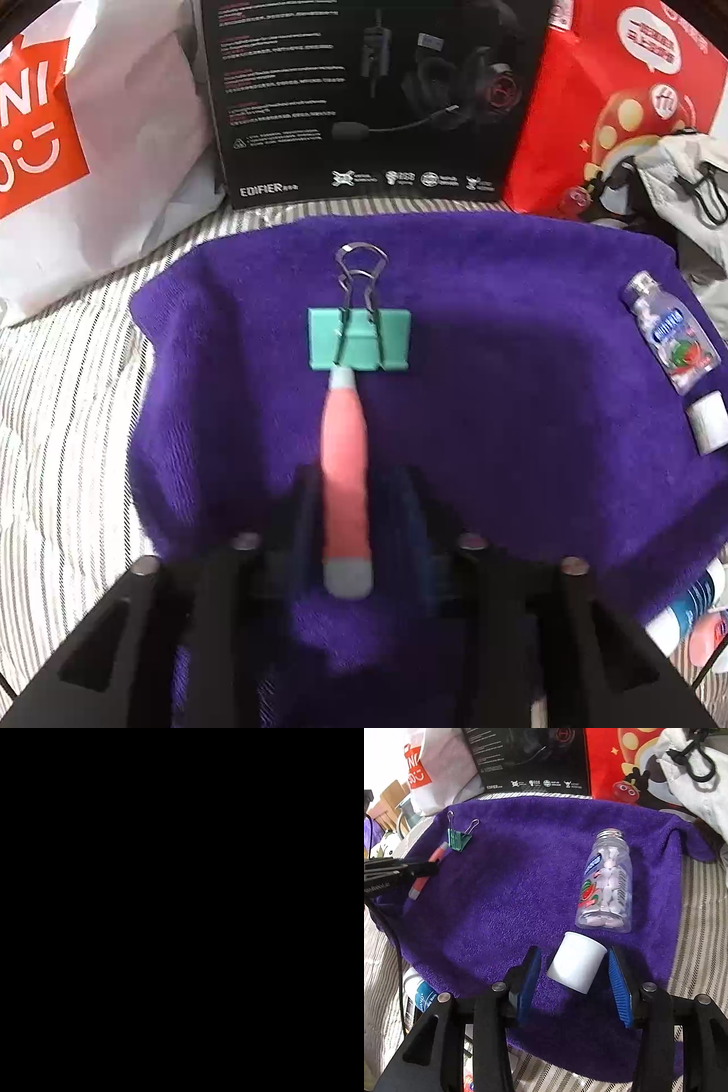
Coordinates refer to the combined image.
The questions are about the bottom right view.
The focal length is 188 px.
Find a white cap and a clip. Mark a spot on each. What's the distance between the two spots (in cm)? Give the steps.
White cap: pixel (577, 962), depth ≈ 10.3 cm
Clip: pixel (459, 842), depth ≈ 19.9 cm
Offset in the image plane ≈ 18.6 cm
Depth offset = 19.9 - 10.3 = 9.6 cm
Distance = sqrt(offset in the image plane^2 + depth offset^2) = sqrt(18.6^2 + 9.6^2) = 20.9 cm
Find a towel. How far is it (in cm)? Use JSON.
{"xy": [497, 909], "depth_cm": 15.7}
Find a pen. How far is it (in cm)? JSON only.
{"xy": [419, 884], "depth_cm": 18.0}
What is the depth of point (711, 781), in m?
0.08
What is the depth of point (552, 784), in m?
0.24
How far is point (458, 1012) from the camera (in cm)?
5.8
